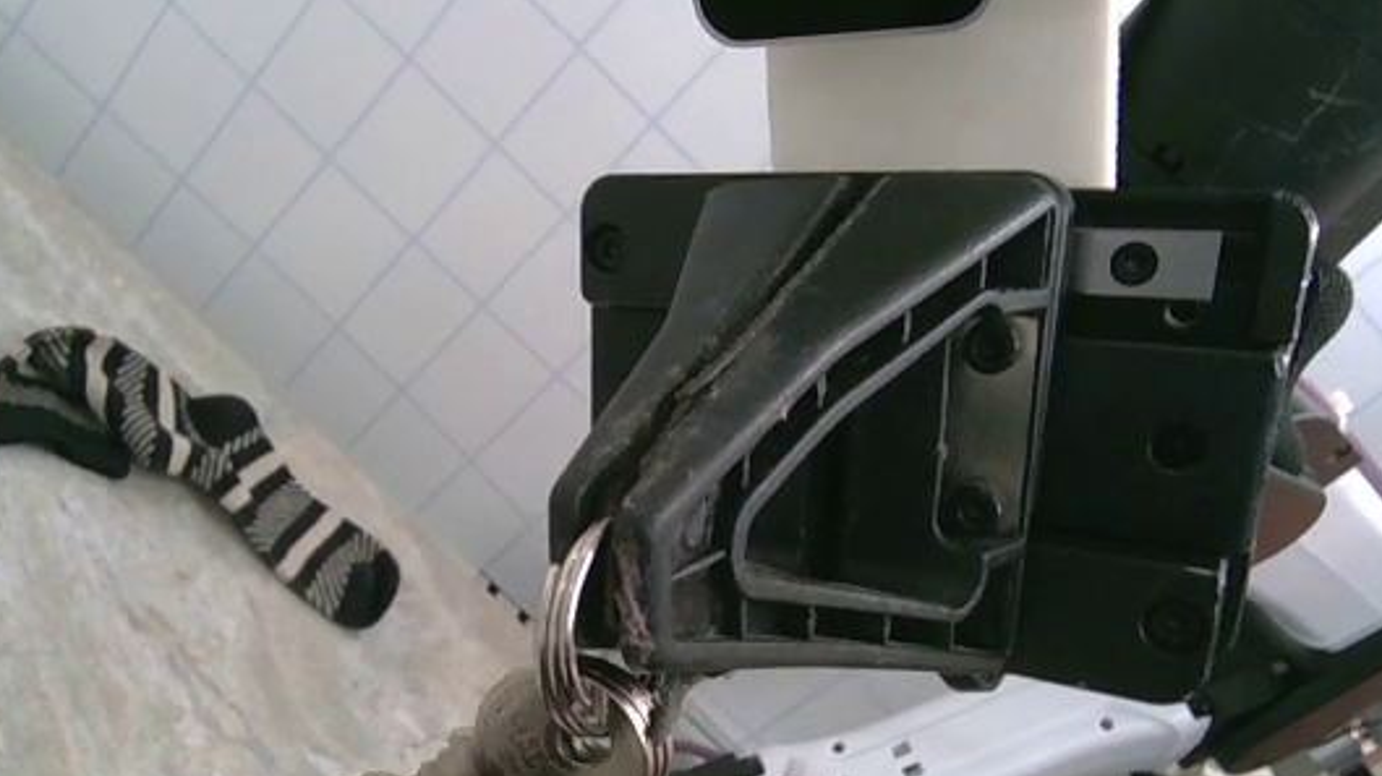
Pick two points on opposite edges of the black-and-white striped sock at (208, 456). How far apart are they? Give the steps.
Physical size ≈ 22.8 cm
Edges: (29, 338), (399, 583)
Size in the image = sqrt((399 - 29)^2 + (583 - 338)^2) = 444 px
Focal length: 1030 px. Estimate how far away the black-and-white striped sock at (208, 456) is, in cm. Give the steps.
Distance from the camera = focal length * physical size / size in the image = 1030 * 22.8 / 444 = 52.9 cm
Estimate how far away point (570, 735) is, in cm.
8.6
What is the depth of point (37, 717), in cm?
40.0
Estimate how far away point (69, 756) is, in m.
0.399
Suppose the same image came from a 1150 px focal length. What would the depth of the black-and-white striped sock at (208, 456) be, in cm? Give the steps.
Distance from the camera = focal length * physical size / size in the image = 1150 * 22.8 / 444 = 59.1 cm
